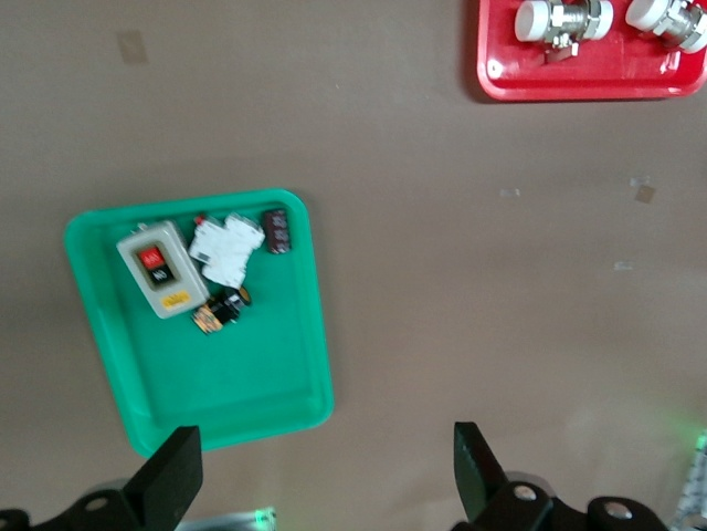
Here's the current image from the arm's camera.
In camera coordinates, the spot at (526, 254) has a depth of 24.4 inches.
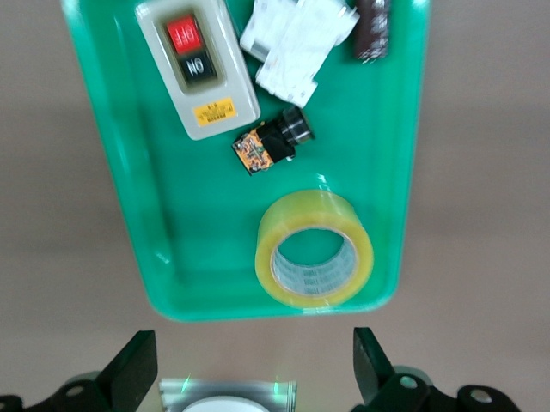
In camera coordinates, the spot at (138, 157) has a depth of 11.9 inches.
